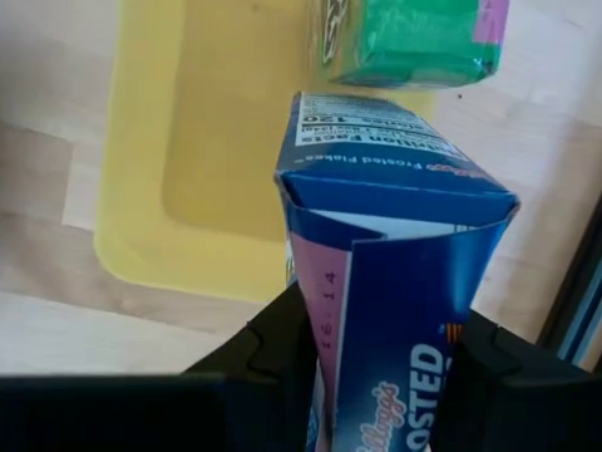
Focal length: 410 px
Point (112, 150) from the blue carton located at (395, 251), distance? [centimetres] Around 20.7 cm, point to point.
Quick one: the blue carton located at (395, 251) or point (592, 236), which is farther out from the camera? Point (592, 236), by depth.
How far does point (143, 177) lie from the point of view of this shot? [centimetres] The depth is 23.2 cm.
Estimate the distance from the camera to point (15, 73). [centimetres] Roughly 21.5 cm from the viewpoint.
how far away is point (143, 177) from point (15, 73)
[centimetres] Close to 7.9 cm.
What's the camera depth reading for point (549, 43)? [centimetres] 22.6 cm from the camera.
Depth to point (544, 168), please. [centimetres] That's 24.5 cm.
